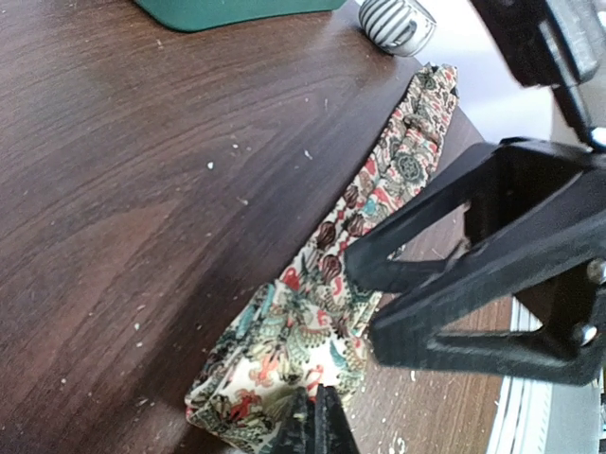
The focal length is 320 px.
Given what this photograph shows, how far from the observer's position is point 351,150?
224mm

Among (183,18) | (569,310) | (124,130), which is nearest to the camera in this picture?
(569,310)

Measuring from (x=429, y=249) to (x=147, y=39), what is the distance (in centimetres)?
24.7

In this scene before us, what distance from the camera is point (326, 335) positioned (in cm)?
10.3

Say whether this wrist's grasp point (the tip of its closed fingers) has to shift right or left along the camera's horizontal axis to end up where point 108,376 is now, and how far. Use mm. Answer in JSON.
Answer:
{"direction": "left", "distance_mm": 74}

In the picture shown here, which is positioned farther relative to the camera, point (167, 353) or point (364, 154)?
point (364, 154)

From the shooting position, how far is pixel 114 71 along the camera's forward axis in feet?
0.453

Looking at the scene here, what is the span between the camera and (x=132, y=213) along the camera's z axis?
0.120 meters

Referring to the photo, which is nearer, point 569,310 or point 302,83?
point 569,310

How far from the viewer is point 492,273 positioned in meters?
0.064

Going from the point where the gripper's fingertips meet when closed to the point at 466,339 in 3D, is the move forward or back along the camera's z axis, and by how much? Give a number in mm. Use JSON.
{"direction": "back", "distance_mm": 18}

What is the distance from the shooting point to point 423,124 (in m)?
0.282

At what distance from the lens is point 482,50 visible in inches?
16.73

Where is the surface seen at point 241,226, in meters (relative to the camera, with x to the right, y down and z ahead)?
(-0.033, -0.004, 0.149)

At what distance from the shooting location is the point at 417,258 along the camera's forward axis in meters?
0.214

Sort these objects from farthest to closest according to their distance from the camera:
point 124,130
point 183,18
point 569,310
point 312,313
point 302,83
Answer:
1. point 302,83
2. point 183,18
3. point 124,130
4. point 312,313
5. point 569,310

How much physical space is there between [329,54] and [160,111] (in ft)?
0.643

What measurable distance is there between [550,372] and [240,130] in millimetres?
181

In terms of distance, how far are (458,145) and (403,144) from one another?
16.4cm

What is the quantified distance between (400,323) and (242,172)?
0.392ft

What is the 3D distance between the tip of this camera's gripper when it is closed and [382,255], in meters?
0.055

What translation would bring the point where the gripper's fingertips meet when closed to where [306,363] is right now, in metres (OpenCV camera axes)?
(-0.003, -0.012, 0.002)

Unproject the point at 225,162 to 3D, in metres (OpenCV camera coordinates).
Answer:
(-0.045, -0.038, 0.158)

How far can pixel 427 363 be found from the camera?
75mm

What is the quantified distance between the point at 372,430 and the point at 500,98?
0.552 meters

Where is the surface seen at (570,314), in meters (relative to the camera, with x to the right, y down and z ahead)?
(0.075, 0.023, 0.070)

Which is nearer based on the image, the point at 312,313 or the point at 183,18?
the point at 312,313
